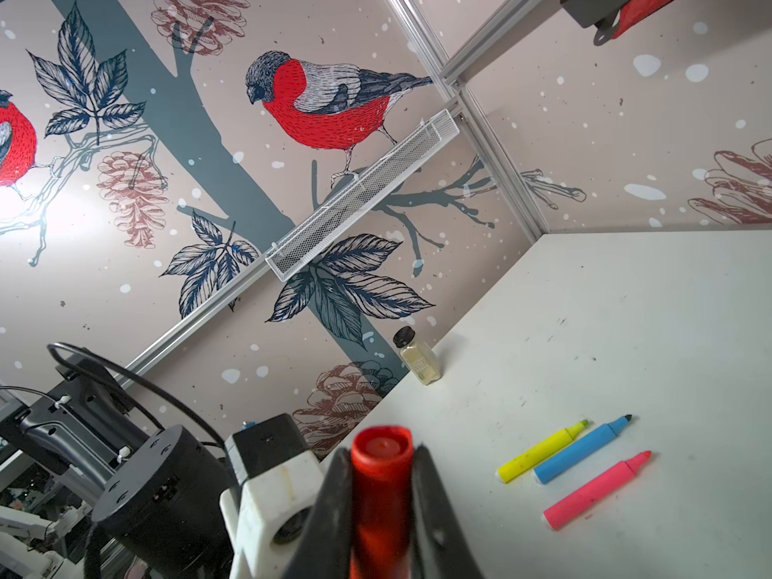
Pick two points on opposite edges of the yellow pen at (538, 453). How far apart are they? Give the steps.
Physical size ≈ 12.1 cm
Edge pixels: (498, 478), (589, 423)
Size in the image = √((589 − 498)² + (478 − 423)²) = 106 px
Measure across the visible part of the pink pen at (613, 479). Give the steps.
Physical size ≈ 11.7 cm
Edge pixels: (548, 522), (651, 455)
Size in the image = √((651 − 548)² + (522 − 455)²) = 123 px
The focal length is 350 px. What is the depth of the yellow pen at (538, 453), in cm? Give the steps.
Depth = focal length × physical size ÷ size in the image = 350 × 12.1 ÷ 106 = 40.0 cm
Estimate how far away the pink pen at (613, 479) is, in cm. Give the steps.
Depth = focal length × physical size ÷ size in the image = 350 × 11.7 ÷ 123 = 33.3 cm
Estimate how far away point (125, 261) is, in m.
0.64
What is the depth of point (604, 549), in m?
0.31
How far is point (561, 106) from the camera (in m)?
0.63
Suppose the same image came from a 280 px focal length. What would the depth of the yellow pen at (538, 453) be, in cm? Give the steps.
Depth = focal length × physical size ÷ size in the image = 280 × 12.1 ÷ 106 = 32.0 cm
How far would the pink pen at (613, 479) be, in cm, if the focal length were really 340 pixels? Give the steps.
Depth = focal length × physical size ÷ size in the image = 340 × 11.7 ÷ 123 = 32.3 cm
